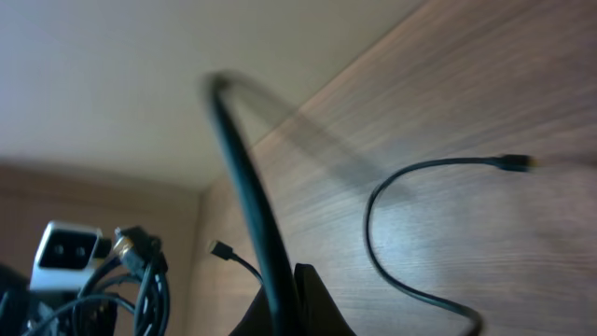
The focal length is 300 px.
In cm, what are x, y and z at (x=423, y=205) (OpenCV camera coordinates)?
(15.0, 4.5, 35.6)

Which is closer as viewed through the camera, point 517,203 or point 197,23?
point 517,203

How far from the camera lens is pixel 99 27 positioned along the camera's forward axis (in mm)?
477

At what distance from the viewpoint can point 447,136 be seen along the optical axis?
35.0 cm

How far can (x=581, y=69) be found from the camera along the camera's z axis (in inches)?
10.10

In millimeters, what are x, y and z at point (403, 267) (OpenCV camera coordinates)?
(129, 119, 360)

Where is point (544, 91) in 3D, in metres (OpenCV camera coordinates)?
(0.229, -0.069, 0.276)

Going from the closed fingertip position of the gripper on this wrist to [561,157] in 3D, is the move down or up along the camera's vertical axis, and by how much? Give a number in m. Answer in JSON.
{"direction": "up", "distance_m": 0.043}

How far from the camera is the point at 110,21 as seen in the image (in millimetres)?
467

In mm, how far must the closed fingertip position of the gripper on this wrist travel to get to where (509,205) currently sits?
272

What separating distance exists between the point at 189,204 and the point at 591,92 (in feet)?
3.731

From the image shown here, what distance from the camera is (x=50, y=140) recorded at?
2.685 feet

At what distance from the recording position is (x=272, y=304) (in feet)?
0.214

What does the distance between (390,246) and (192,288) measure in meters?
0.855

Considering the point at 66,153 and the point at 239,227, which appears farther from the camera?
the point at 66,153

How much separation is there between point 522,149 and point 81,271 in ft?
1.460

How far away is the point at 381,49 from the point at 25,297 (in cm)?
52.6

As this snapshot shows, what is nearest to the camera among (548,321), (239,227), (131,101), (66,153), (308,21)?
(548,321)

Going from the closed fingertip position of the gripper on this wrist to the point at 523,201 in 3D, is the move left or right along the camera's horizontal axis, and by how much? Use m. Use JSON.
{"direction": "right", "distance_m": 0.206}

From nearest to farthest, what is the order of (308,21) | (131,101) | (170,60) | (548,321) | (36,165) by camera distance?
(548,321), (308,21), (170,60), (131,101), (36,165)

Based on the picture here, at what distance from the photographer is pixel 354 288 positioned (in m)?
0.417

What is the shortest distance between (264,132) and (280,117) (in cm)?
8.2

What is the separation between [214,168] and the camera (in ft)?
3.269

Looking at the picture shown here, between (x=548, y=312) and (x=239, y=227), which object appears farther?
(x=239, y=227)

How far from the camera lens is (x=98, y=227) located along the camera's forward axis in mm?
995

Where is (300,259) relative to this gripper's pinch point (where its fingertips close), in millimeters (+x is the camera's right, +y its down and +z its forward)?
(10, 129, 444)

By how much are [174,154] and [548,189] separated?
2.849 ft
